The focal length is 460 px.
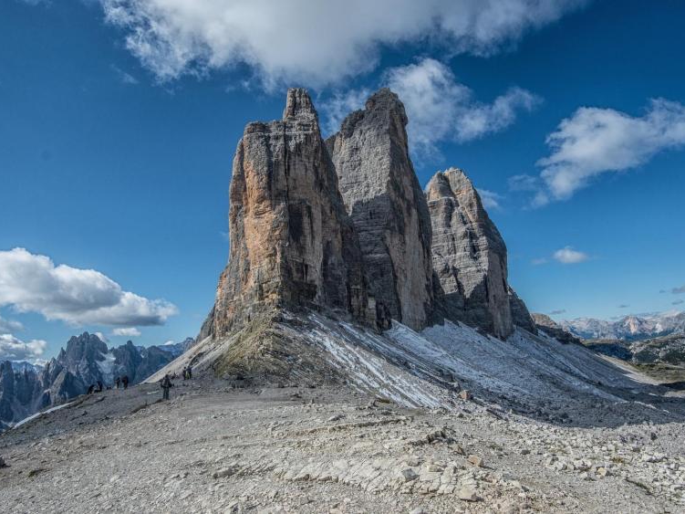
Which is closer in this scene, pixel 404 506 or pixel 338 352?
pixel 404 506

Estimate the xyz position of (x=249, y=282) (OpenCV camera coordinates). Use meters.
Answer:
(-11.41, 3.16, 57.79)

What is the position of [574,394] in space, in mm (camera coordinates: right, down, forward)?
(34241, 20357, 66961)

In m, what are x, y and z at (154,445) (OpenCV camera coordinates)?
(-7.12, 7.19, 17.99)

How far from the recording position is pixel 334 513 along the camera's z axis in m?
8.71

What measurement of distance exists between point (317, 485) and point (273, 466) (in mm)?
2275

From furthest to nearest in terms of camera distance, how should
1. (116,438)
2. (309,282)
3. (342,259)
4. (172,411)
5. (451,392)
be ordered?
(342,259) > (309,282) > (451,392) > (172,411) > (116,438)

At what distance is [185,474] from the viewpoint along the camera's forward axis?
13084mm

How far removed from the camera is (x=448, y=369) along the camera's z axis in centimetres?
6001

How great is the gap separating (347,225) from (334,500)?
66.9 metres

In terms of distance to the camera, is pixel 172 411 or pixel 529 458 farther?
pixel 172 411

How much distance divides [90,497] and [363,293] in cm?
5815

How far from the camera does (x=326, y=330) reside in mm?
50198

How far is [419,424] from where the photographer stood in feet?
54.7

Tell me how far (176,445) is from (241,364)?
65.5ft

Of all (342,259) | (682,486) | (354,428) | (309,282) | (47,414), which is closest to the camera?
(682,486)

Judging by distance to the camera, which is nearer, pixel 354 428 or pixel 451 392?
pixel 354 428

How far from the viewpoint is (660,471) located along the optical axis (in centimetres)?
1203

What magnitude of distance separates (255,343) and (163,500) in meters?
29.9

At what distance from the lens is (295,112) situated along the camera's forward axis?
229 ft

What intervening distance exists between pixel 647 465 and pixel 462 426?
6981mm

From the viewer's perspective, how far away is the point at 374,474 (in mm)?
10297

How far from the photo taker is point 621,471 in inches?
464
